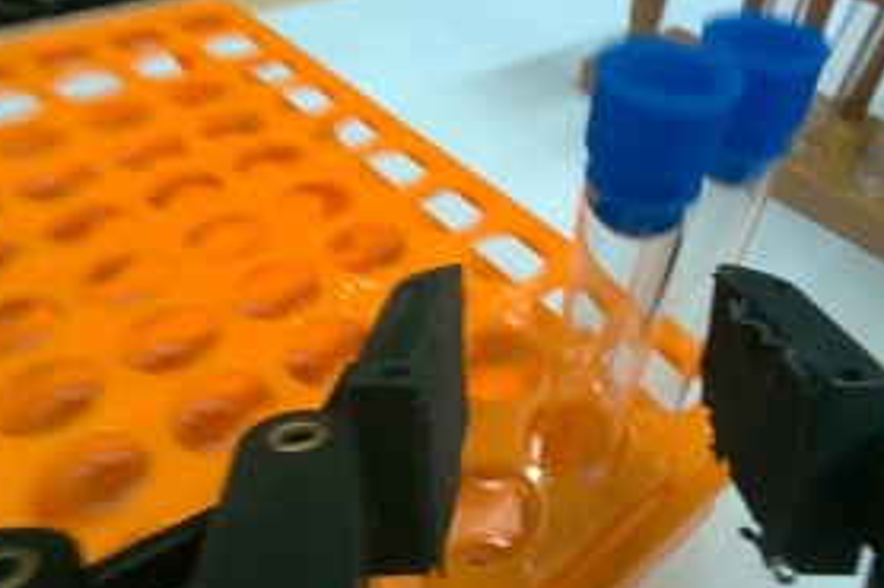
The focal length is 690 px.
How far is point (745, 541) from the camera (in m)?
0.164
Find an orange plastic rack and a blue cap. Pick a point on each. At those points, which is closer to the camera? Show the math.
Orange plastic rack: at (151, 211), depth ≈ 16.2 cm
Blue cap: at (666, 87), depth ≈ 7.6 cm
Compare the depths: 7.6 < 16.2
Answer: blue cap
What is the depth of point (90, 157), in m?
0.176
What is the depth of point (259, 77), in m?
0.213
